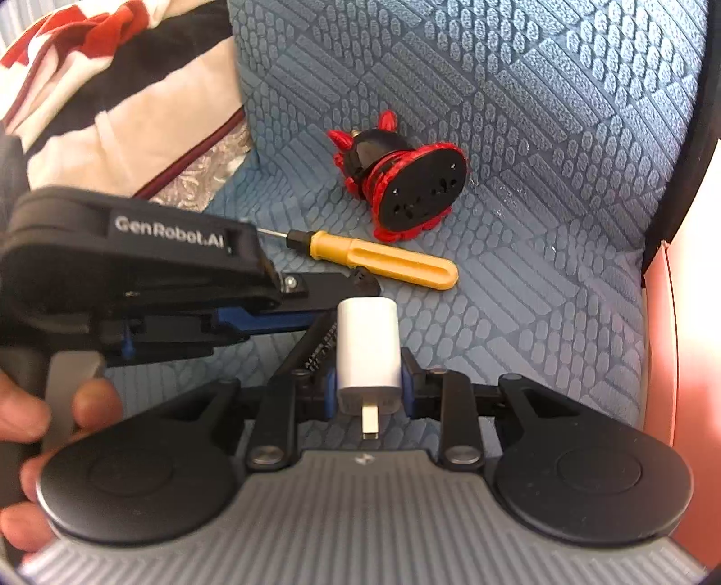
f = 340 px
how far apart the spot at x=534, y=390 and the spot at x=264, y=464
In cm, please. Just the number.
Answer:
7.0
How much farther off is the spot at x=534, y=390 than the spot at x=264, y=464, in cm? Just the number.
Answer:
2.5
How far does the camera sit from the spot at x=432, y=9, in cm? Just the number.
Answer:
16.2
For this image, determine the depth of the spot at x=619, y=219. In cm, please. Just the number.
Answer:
18.7
